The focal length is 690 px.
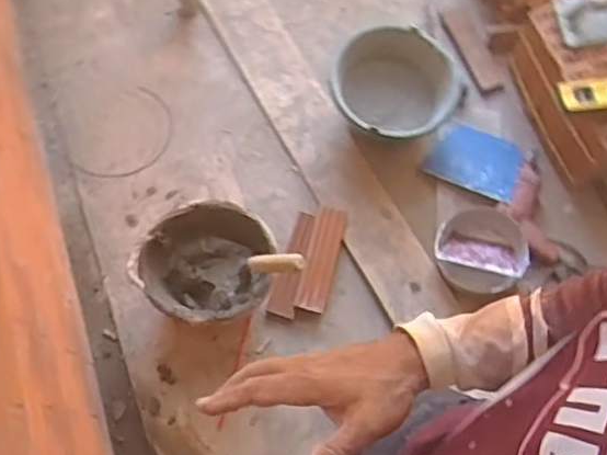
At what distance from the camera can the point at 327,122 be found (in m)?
1.642

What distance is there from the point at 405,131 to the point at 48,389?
87.4 centimetres

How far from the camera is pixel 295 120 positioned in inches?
64.16

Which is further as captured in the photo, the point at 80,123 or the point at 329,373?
the point at 80,123

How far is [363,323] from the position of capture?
4.871 ft

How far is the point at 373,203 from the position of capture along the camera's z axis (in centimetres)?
154.0

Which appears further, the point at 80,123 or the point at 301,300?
the point at 80,123

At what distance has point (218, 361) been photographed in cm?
143.7

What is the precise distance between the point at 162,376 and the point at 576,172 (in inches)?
38.95

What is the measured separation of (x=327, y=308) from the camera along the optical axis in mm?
1476

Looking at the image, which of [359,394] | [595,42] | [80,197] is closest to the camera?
[359,394]

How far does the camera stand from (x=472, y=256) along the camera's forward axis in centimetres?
144.8

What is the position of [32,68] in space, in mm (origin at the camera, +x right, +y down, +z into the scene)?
(-643, -377, 1673)

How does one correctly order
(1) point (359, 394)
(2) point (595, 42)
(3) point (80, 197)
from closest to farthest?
(1) point (359, 394), (2) point (595, 42), (3) point (80, 197)

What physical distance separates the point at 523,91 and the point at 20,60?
3.918ft

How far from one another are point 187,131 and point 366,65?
440 mm

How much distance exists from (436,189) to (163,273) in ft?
2.045

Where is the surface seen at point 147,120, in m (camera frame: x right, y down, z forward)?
(-0.361, -0.249, 1.623)

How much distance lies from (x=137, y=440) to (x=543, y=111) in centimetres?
110.3

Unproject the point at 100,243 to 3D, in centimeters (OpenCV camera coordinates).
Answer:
(-44.3, 3.6, 153.0)

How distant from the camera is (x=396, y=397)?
485mm

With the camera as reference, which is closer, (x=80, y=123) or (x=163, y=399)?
(x=163, y=399)

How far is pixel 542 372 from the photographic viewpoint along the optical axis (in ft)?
1.344
